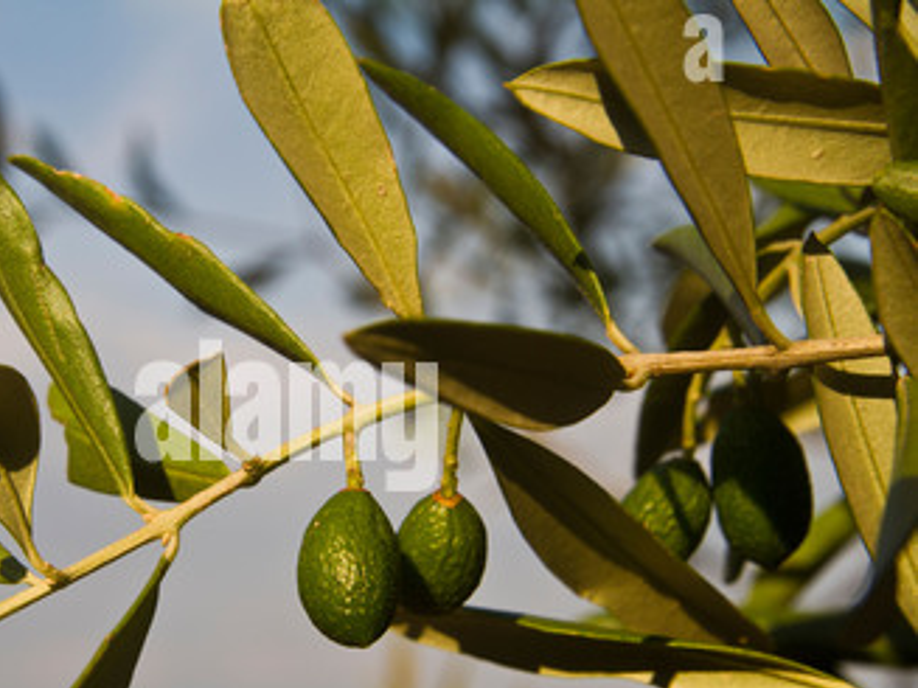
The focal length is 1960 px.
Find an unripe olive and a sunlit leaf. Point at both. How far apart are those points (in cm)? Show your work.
Unripe olive: pixel (762, 484), depth ≈ 24.5 cm
Sunlit leaf: pixel (624, 658), depth ≈ 23.9 cm
Gap across the image ≈ 2.8 cm
Depth gap = 24.5 − 23.9 = 0.6 cm
Total distance = √(gap across the image² + depth gap²) = √(2.8² + 0.6²) = 2.9 cm
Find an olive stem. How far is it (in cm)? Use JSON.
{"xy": [116, 548], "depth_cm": 22.7}
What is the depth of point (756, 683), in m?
0.241
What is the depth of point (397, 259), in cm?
22.8
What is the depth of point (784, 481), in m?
0.245
